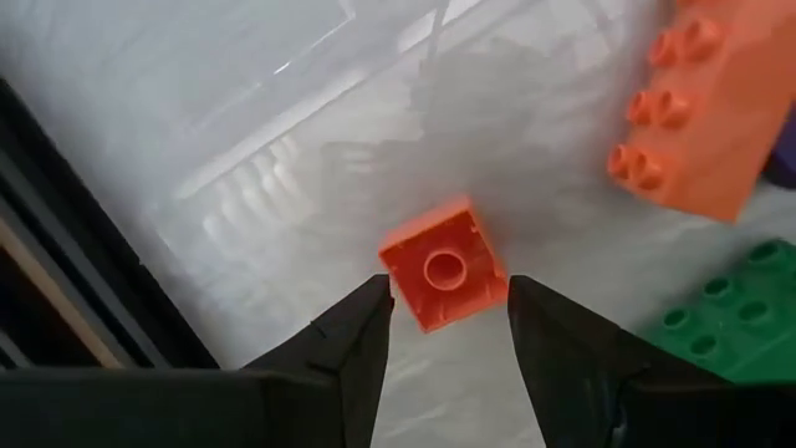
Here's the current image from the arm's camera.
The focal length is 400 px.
[request] Shove the long orange block located at (709,112) away from the small orange-red square block located at (443,264): does it go right or left in this picture?
[reply] right
[request] When listing objects in order starting from the image's right edge, does the long orange block located at (709,112) come after or before the gripper?
[reply] before
[request] Moving the green block located at (734,325) only sideways to close the gap with the small orange-red square block located at (443,264), does it go left or right?
[reply] left
[request] Is the green block located at (734,325) closer to the image's right edge than to its left edge?
[reply] yes
